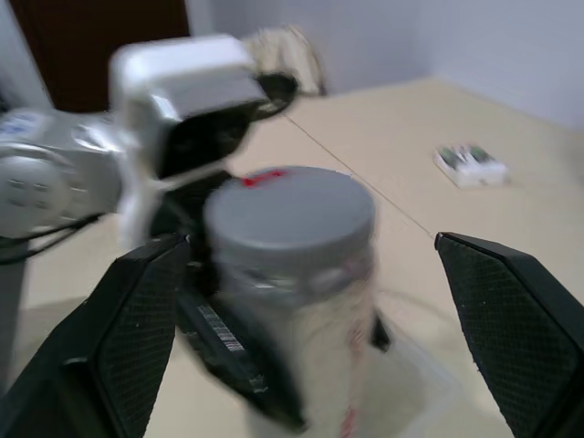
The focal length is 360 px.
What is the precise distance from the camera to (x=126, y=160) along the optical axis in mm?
169

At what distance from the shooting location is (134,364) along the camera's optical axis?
0.067m

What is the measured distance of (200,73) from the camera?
11.9 centimetres

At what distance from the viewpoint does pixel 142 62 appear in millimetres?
114

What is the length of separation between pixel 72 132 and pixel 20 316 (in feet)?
0.722

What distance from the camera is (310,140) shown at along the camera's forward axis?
558mm

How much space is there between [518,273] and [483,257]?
0.033 feet

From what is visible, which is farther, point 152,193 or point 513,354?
point 152,193

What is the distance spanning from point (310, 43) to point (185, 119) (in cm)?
114.1

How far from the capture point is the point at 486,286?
0.260 feet

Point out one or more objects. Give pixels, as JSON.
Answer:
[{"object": "lid", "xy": [287, 219]}]

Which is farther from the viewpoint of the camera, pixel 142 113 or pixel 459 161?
pixel 459 161

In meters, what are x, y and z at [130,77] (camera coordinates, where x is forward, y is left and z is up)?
(0.115, 0.050, 0.046)

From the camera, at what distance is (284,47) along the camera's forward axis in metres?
1.141

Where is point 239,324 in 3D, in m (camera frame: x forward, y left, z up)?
(0.110, 0.015, -0.032)

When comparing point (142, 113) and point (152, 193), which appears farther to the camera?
point (152, 193)

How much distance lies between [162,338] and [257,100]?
3.29 inches

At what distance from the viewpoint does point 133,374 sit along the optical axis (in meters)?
0.066
